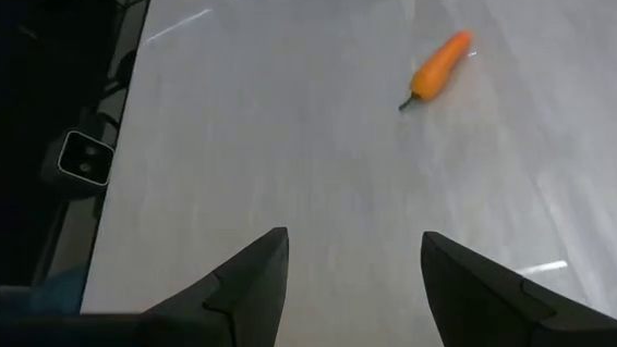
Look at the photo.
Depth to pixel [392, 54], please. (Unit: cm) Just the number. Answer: 24.5
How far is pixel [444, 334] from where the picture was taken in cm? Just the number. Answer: 8.7
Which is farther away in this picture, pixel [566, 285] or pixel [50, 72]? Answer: pixel [50, 72]
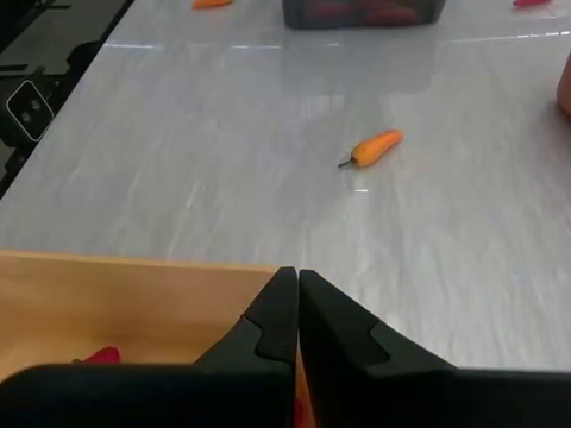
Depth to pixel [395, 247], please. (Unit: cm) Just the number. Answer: 26.1
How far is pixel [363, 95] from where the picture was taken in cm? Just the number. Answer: 36.8
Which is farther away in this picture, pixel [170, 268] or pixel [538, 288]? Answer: pixel [538, 288]
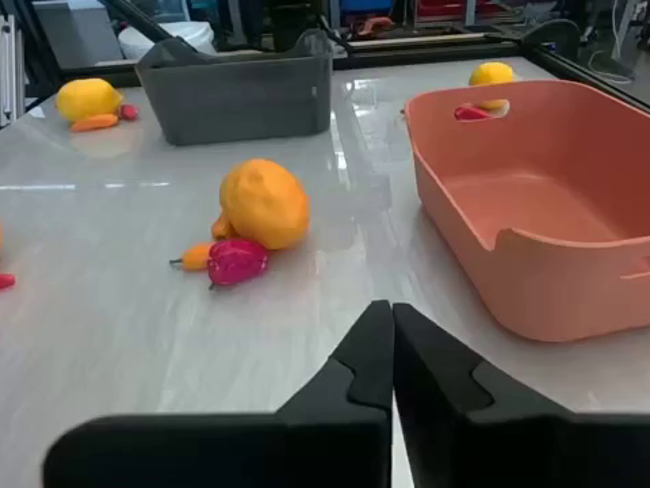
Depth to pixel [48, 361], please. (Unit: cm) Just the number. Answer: 25.5
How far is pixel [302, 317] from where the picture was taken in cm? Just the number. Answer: 26.8
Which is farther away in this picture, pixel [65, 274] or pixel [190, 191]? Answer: pixel [190, 191]
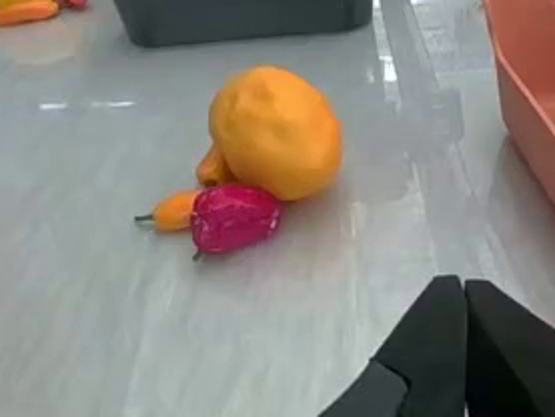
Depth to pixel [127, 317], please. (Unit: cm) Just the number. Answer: 28.0
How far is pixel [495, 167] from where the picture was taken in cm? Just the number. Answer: 32.2
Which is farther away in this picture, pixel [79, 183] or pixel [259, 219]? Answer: pixel [79, 183]
